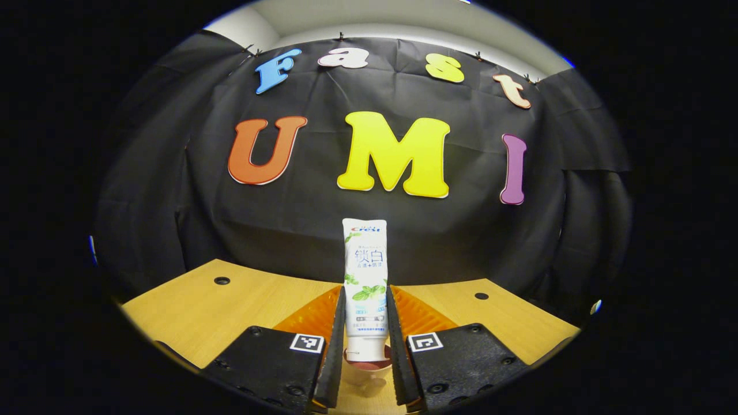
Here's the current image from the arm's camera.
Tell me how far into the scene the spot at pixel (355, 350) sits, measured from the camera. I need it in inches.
3.4 inches

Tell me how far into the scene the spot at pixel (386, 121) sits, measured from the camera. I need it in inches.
20.1 inches

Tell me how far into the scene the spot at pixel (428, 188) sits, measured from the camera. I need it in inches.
20.5 inches

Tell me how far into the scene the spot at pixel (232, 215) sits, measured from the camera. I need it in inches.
20.0 inches

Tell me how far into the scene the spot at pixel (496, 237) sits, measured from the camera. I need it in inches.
21.6 inches

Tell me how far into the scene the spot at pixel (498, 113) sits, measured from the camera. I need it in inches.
19.8 inches

